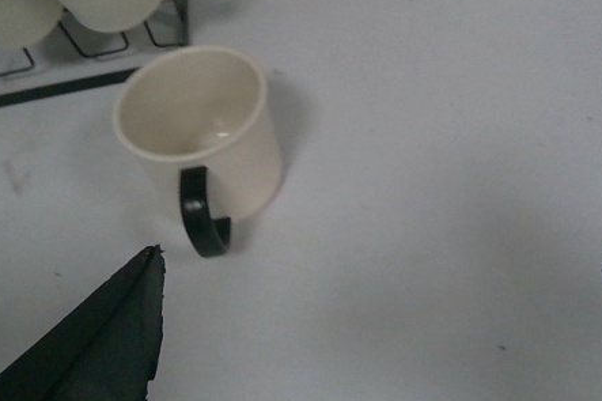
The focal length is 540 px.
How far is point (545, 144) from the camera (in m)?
0.388
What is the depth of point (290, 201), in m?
0.377
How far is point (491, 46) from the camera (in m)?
0.459
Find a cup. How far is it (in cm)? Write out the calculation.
Position in the image: (192, 114)
Opposite edges: (158, 58), (262, 207)
Apparent span = √((262 − 158)² + (207 − 58)²) = 182 px
Actual span ≈ 12.1 cm
Distance = focal length × actual span ÷ apparent span = 540 × 12.1 ÷ 182 = 35.9 cm
